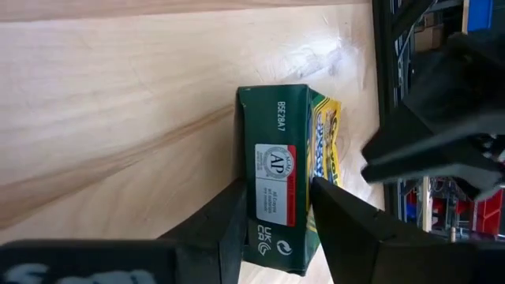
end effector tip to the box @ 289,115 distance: 0.034 m
